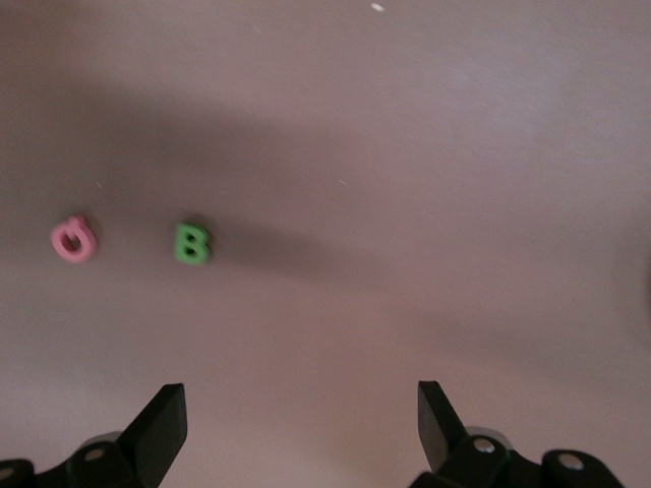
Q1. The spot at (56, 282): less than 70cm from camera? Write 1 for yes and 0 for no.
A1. 1

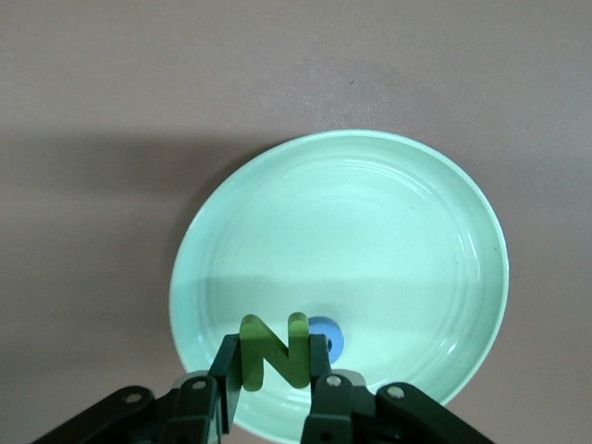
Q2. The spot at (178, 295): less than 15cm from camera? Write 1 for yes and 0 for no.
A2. 0

